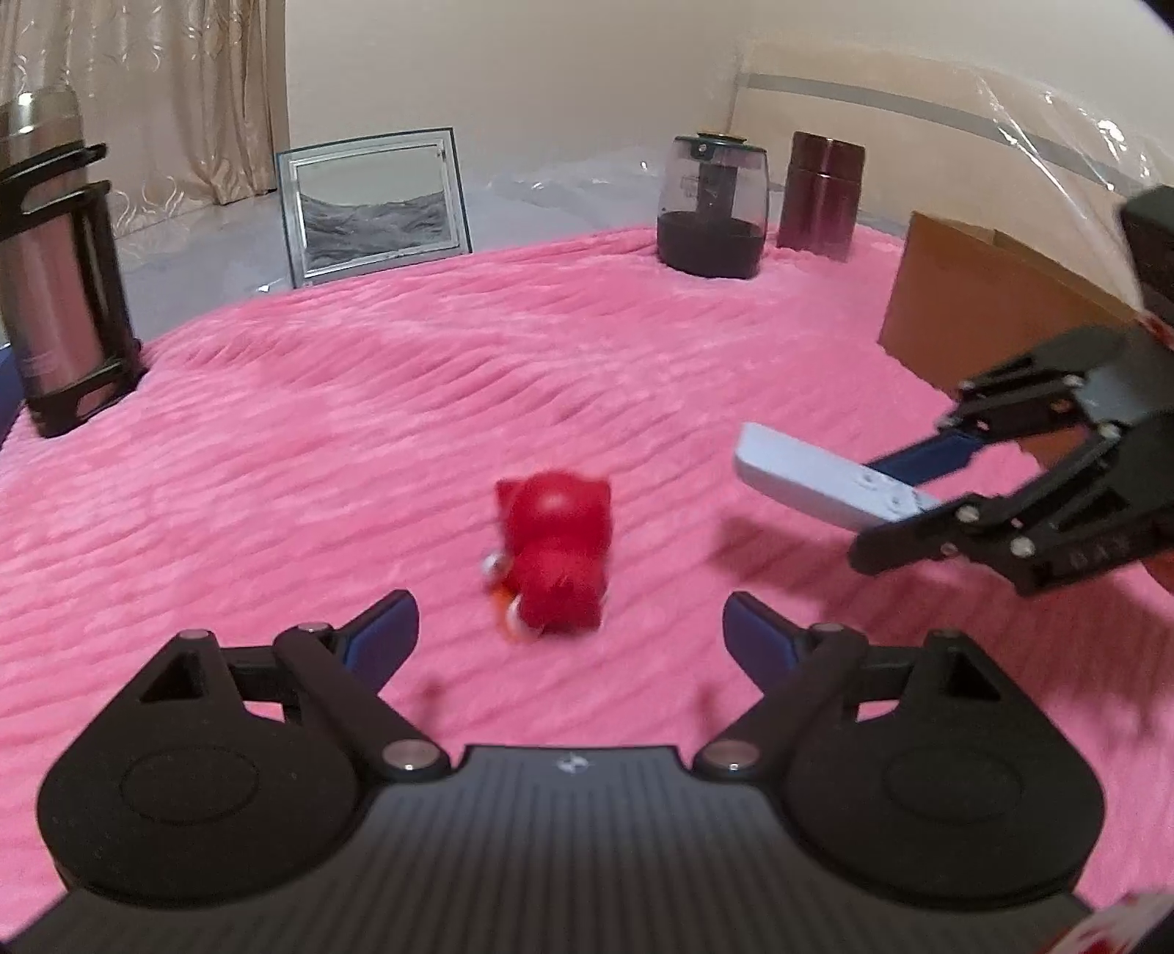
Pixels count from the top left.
The span of the red toy @ (556, 514) from edge to edge is 4 cm.
The length of the red toy @ (556, 514) is about 6 cm.
Of the pink blanket @ (307, 455) and the red toy @ (556, 514), the camera is closer to the red toy.
